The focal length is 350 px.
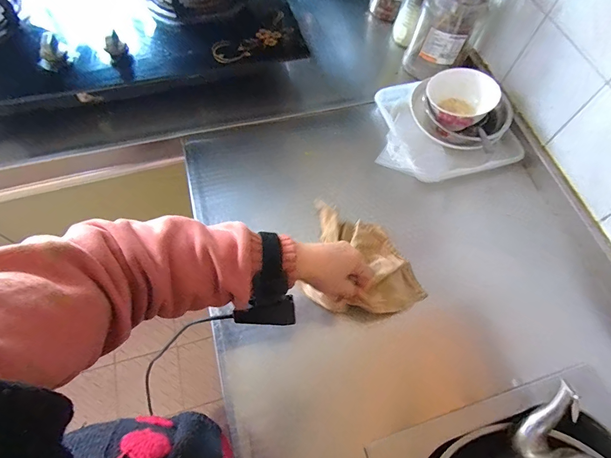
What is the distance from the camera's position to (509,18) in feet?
1.992

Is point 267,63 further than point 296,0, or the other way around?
point 296,0

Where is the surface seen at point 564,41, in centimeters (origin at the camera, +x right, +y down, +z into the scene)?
(38.7, -28.0, 52.5)

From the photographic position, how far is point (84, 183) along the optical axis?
67.7 centimetres

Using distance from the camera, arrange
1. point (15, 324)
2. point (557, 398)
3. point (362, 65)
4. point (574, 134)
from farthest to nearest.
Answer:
point (362, 65) → point (574, 134) → point (557, 398) → point (15, 324)

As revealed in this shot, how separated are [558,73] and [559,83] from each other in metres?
0.016

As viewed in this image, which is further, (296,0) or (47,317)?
(296,0)

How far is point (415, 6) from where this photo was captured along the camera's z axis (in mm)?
681

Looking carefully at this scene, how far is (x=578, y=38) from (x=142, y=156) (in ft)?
2.355

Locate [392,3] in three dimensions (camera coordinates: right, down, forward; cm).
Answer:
(18.6, -48.1, 75.1)

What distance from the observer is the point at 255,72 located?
24.95 inches

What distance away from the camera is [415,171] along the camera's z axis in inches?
22.89

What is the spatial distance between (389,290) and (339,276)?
117mm

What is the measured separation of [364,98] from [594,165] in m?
0.399

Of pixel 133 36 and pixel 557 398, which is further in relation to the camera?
pixel 133 36

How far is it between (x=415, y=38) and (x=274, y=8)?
0.275m

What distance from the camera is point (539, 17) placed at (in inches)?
21.75

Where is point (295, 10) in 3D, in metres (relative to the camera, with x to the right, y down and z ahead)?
(-0.029, -0.604, 0.972)

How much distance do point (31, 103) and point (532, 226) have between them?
2.824ft

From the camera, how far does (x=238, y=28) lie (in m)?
0.647

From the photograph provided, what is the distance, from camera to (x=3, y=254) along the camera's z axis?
0.236 metres

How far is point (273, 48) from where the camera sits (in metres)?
0.626

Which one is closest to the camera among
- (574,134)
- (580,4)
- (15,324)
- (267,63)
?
(15,324)
